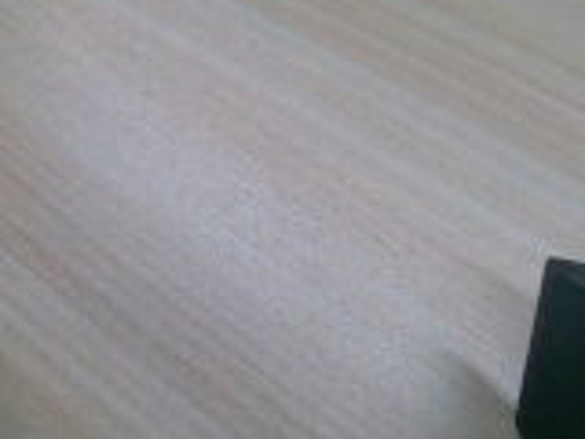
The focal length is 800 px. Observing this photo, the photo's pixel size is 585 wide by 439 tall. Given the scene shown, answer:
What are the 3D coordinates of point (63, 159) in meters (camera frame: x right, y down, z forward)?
(-0.036, -0.010, 0.121)

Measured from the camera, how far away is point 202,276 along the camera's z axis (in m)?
0.115

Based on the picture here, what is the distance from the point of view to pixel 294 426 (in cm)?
10.7

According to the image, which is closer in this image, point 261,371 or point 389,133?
point 261,371

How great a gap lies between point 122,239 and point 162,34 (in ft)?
0.133

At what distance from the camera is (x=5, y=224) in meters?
0.113

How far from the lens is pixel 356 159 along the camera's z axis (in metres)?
0.130

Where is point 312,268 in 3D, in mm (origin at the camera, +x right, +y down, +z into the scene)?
(2, 7, 119)

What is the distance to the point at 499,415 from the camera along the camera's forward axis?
11.3 centimetres

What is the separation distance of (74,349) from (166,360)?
0.042ft

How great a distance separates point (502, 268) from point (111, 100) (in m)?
0.065

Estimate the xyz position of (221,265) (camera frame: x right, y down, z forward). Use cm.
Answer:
(-1.1, 0.7, 11.6)

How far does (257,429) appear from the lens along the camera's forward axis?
105 millimetres

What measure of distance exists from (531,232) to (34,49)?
84mm

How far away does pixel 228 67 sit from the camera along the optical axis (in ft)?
0.441

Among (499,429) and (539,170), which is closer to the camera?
(499,429)

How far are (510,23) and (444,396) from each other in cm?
7.1

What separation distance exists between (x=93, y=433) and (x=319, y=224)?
0.150ft

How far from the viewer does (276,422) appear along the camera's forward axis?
4.19 inches

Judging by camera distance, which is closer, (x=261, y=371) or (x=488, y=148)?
(x=261, y=371)

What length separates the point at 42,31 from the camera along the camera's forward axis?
0.434 ft
